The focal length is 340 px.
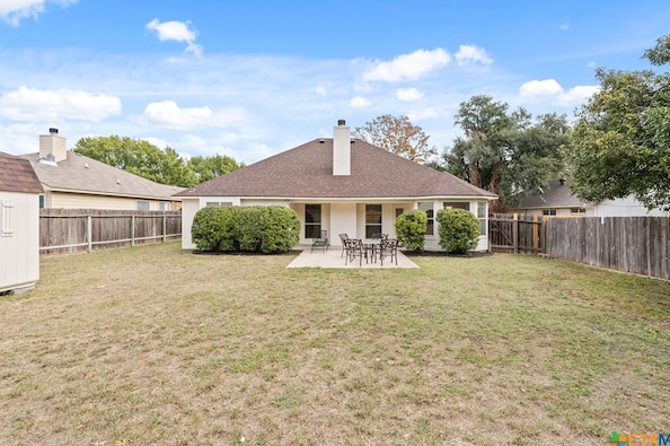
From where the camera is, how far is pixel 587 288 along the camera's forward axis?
25.1 feet

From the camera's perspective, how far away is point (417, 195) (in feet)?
47.4

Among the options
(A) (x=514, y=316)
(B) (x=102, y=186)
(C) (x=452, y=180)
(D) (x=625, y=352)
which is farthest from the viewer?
(B) (x=102, y=186)

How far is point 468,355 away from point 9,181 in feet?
29.6

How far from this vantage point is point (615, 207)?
13.9m

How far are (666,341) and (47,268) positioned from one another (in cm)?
1444

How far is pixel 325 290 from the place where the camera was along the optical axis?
7470 millimetres

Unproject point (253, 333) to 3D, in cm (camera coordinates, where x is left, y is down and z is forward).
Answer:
(116, 158, 484)

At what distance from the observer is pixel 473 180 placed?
26309 mm

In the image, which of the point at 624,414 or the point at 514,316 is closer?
the point at 624,414

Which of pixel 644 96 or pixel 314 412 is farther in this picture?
pixel 644 96

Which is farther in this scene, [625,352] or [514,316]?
[514,316]

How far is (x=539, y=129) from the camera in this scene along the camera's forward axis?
23.0m

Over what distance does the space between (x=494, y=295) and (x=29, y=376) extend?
291 inches

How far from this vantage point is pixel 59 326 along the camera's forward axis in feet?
16.9

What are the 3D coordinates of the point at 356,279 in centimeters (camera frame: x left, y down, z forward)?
(-58, 146, 873)

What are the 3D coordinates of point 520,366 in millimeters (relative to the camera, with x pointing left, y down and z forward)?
(-2090, 1611, 3733)

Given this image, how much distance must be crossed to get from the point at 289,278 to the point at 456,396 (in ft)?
20.4

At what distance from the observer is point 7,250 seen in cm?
684

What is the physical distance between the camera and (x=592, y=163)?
289 inches

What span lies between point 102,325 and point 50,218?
11232 millimetres

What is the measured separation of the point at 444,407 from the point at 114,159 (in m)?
52.0

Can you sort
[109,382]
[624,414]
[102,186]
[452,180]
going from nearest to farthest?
[624,414], [109,382], [452,180], [102,186]
